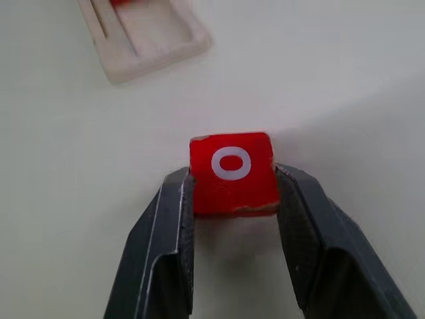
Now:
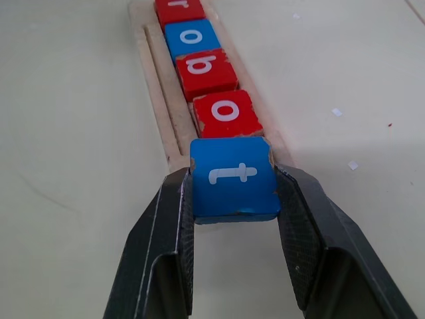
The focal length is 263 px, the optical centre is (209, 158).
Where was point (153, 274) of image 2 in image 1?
on the gripper
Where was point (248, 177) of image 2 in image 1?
moved
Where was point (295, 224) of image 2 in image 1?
on the gripper
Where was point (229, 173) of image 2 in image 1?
moved
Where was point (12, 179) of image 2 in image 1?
out of view
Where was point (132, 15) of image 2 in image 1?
out of view
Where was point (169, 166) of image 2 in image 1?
[122, 34]
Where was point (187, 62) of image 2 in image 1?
out of view
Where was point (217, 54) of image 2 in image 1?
out of view
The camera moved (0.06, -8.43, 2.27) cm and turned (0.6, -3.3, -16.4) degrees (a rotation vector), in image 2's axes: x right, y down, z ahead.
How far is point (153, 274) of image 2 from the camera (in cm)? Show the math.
Same point in image 1: it moves with the camera, so can't triangulate
Estimated depth ~ 5.6 cm
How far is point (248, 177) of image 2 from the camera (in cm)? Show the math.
Same point in image 1: it moved, so can't triangulate
Estimated depth ~ 9.4 cm
